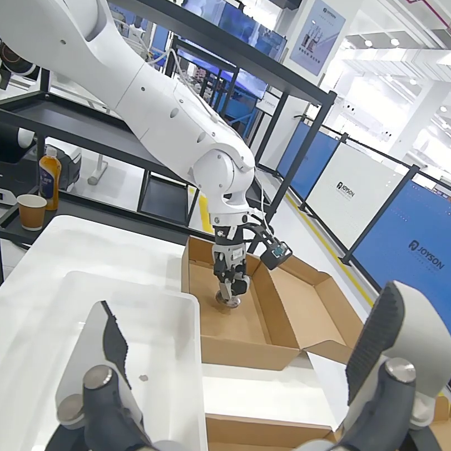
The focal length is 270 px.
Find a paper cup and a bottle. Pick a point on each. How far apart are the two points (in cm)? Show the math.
Paper cup: pixel (32, 207), depth ≈ 69.2 cm
Bottle: pixel (49, 166), depth ≈ 73.5 cm
Difference in the image plane ≈ 12.6 cm
Depth difference = 73.5 - 69.2 = 4.3 cm
Total distance = √(difference in the image plane² + depth difference²) = √(12.6² + 4.3²) = 13.3 cm
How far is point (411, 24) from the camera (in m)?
3.57
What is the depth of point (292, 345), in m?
0.51
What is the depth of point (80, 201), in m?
0.87
